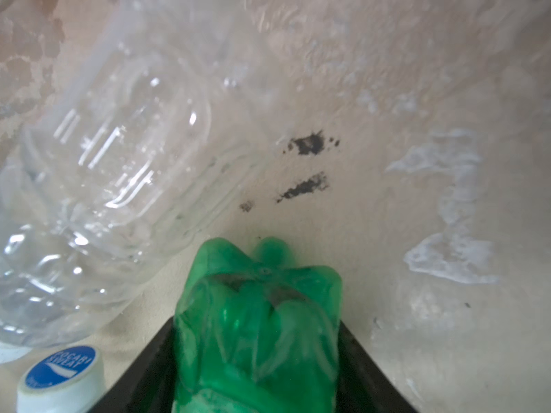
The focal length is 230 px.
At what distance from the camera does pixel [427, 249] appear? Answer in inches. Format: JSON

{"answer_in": 4}

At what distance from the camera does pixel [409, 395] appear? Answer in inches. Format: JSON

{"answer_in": 4}

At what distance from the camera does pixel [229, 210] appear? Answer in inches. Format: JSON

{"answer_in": 4}

